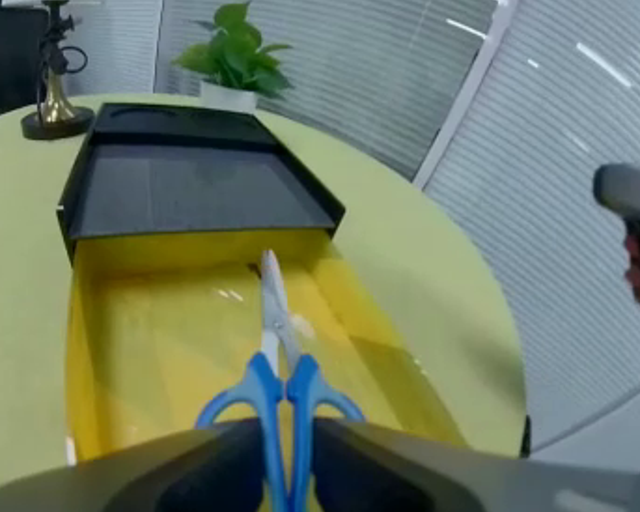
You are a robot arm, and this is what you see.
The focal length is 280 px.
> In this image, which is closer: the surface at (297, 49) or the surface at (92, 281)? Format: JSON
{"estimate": "surface at (92, 281)"}
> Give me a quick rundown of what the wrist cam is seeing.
The view looks down at a round, pale green table with a yellow open box and a black tray-like piece at its far end. Blue-handled scissors are in front of the gripper, pointing away from the camera over the box. Behind are a potted plant, a brass-coloured stand with a dark base, and windows with blinds.
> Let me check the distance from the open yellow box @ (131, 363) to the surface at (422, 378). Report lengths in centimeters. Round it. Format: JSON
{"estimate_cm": 19}
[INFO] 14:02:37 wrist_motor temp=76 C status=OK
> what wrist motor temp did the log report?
76 C
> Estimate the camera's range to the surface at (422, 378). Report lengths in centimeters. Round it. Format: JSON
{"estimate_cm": 18}
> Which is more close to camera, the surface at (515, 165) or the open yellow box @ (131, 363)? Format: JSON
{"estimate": "open yellow box @ (131, 363)"}
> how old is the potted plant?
Can't tell from a photo.
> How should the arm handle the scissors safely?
Hold them by the handles with the blades closed and keep the tips away from people.
